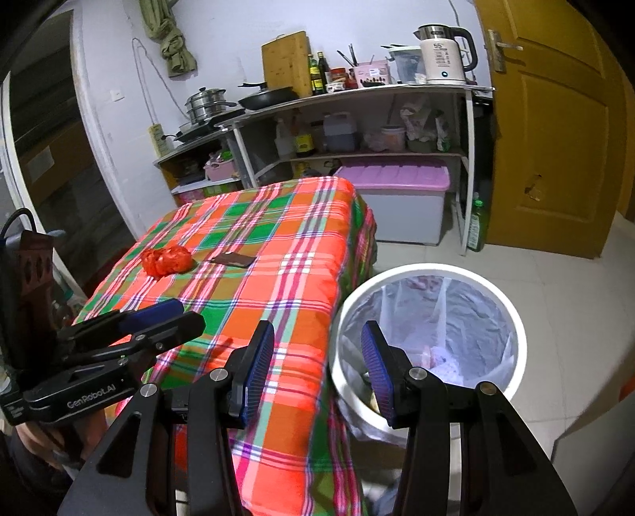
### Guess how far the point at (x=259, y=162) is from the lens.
119.5 centimeters

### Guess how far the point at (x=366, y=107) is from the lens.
107.8 centimeters

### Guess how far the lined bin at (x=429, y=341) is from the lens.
38.9 centimeters

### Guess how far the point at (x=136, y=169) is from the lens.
114.4 centimeters

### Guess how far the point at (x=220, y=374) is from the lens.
7.5 centimeters

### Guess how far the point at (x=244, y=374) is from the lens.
7.7 centimeters

